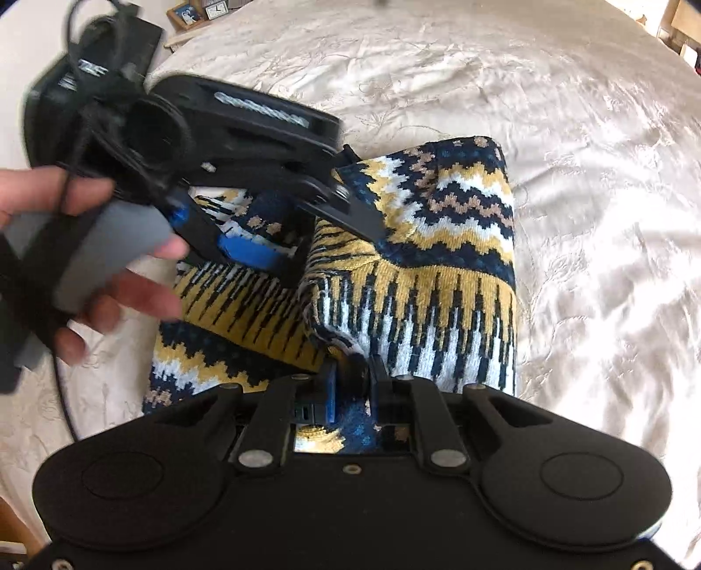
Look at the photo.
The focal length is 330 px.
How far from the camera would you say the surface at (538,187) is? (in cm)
26.4 centimeters

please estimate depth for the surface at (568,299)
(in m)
0.210 meters

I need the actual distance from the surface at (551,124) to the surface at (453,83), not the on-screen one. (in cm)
14.7 centimeters

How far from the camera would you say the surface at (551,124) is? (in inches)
12.1 inches

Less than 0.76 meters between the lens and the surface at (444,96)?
Yes

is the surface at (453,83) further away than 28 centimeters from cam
Yes

